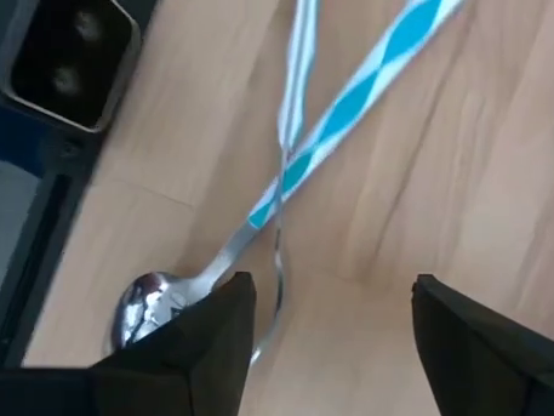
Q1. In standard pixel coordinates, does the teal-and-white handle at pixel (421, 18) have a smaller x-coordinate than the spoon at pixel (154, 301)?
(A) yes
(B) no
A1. B

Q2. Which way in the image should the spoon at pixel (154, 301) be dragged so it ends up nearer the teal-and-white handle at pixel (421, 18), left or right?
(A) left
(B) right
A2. B

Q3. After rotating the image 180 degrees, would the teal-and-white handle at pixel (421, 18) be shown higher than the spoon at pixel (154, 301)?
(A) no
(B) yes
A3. A

